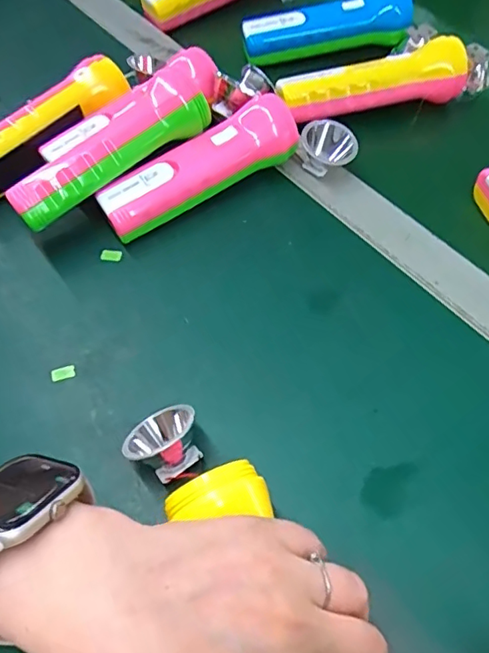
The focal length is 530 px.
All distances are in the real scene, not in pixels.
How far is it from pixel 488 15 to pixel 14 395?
70.6cm

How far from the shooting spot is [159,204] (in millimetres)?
376

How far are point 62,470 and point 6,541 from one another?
0.118 ft

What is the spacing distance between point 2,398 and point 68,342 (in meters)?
0.053

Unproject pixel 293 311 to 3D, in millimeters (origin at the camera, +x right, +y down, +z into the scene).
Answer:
(33, -10, 360)

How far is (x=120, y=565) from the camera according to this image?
0.201 meters

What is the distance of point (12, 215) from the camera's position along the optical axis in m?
0.403

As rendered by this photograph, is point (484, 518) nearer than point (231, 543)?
No

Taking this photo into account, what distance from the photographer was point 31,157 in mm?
407

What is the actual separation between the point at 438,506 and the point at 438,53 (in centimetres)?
34.5

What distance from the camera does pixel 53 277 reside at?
382 millimetres

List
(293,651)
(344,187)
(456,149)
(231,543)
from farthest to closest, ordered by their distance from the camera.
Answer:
(456,149)
(344,187)
(231,543)
(293,651)

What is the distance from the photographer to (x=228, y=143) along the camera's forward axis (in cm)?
37.8

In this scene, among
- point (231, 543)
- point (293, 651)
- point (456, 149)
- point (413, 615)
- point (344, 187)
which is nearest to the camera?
point (293, 651)

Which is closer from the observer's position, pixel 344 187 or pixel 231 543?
pixel 231 543

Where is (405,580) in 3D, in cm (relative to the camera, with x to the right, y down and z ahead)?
(8.2, 13.0, 27.7)

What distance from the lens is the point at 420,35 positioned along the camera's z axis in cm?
46.1

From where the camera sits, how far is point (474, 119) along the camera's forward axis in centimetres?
47.8

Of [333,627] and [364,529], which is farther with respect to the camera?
[364,529]

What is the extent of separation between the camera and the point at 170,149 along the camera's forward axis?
1.253ft

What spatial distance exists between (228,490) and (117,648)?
8.3 centimetres

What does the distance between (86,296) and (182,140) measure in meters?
0.132

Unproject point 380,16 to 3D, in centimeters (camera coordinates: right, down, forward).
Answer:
(11.8, -26.9, 45.7)
